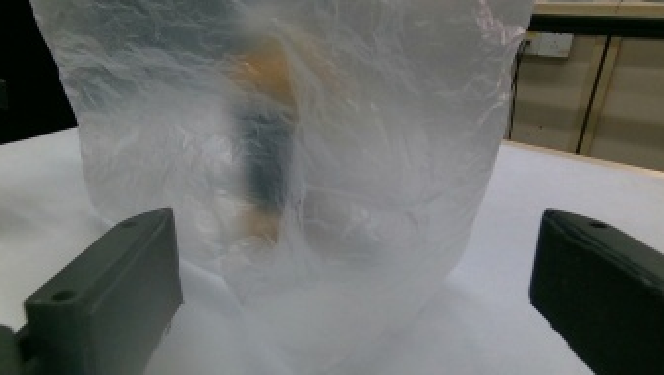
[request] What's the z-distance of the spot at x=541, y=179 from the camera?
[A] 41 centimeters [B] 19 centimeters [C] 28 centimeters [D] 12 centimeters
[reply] [A]
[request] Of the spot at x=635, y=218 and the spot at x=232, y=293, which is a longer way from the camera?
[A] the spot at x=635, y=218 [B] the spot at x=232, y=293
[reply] [A]
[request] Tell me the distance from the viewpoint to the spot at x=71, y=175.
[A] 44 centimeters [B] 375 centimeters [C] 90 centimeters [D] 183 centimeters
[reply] [A]
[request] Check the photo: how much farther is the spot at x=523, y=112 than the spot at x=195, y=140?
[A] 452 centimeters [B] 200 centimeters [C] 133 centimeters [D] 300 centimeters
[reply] [C]
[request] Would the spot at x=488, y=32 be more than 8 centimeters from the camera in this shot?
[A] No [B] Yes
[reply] [B]
